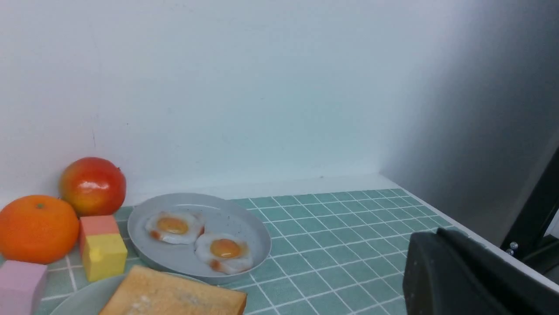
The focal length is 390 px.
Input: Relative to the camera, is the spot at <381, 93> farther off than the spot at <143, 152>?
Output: yes
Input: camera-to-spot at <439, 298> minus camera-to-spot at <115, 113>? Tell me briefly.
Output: Just about -17.2 inches.
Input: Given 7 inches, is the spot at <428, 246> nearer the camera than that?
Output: yes
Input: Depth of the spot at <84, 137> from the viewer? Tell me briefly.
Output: About 20.1 inches.
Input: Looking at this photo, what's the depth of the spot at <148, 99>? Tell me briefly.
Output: About 21.2 inches from the camera.
